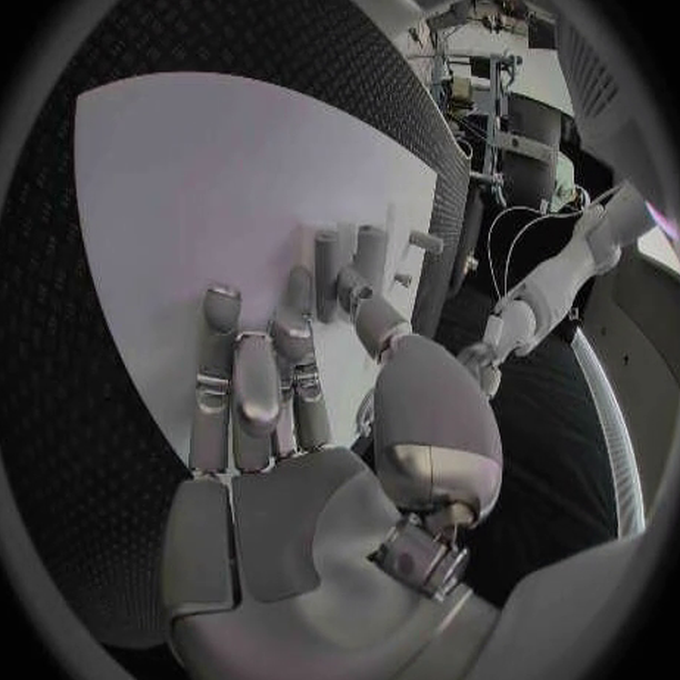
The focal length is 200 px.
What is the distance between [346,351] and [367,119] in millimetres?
180

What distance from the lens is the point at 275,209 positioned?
9.9cm

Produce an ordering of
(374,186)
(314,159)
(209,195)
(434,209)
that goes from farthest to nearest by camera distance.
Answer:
1. (434,209)
2. (374,186)
3. (314,159)
4. (209,195)

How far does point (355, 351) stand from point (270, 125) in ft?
0.63

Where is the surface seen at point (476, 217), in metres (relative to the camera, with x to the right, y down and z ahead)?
(1.006, -0.711, 1.143)

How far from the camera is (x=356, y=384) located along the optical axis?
10.55 inches

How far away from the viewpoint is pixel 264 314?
0.12 m

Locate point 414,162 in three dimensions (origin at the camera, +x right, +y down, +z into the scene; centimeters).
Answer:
(9.3, -17.3, 19.4)

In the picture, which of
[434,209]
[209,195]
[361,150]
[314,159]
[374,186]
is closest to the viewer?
[209,195]

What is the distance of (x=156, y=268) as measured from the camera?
0.202 feet

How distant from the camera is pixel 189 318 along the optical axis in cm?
8.1

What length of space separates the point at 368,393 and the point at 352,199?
23.9cm

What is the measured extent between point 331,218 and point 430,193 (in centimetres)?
23.1

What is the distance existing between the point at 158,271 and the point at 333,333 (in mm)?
143

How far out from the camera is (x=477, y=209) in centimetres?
112.5

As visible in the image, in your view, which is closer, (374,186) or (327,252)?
(327,252)

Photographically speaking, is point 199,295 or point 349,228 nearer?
point 199,295

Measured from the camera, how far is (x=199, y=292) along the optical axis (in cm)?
8.2

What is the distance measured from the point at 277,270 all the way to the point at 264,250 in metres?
0.01

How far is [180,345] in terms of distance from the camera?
0.08 meters

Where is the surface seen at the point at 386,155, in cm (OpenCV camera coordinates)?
(4.5, -13.9, 15.2)

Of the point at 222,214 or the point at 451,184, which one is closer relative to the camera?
the point at 222,214

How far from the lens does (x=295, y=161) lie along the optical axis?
9.5 centimetres
